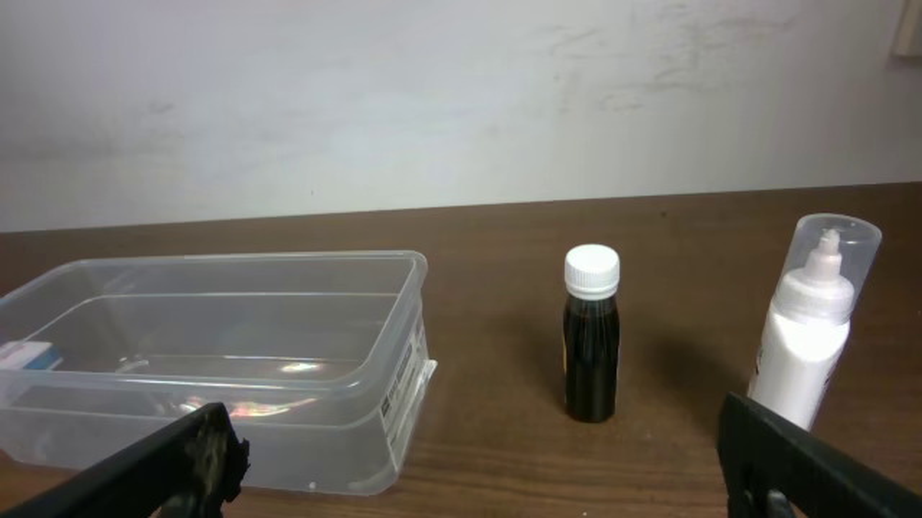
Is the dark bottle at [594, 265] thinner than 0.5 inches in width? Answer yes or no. No.
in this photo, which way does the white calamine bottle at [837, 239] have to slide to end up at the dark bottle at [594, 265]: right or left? left
